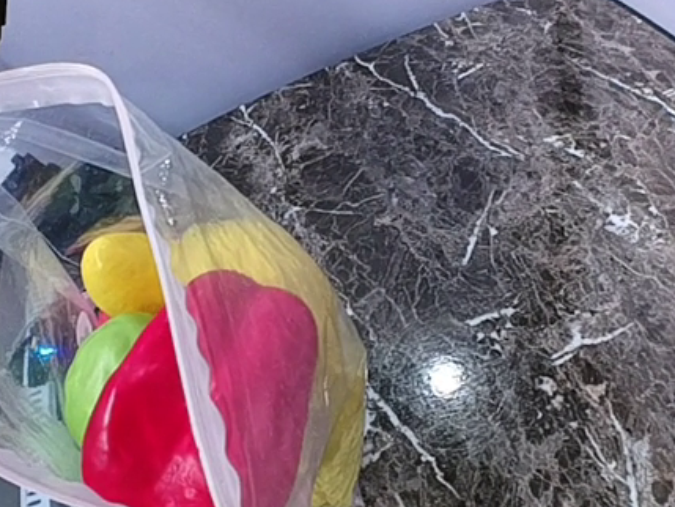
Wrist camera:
- How far is the spot at pixel x=0, y=114 from me, looking through this camera (centimetres)? Answer in JSON.
- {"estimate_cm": 17.5}
- What's the 3D distance the spot at pixel x=357, y=66 to the spot at pixel x=0, y=114 (centimetres)? Answer in JSON.
- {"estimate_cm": 53.5}
- Work out how far the spot at pixel x=582, y=156 is from the camera's viewpoint. Measure in centimetres. Answer in JSON.
- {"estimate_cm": 46.5}
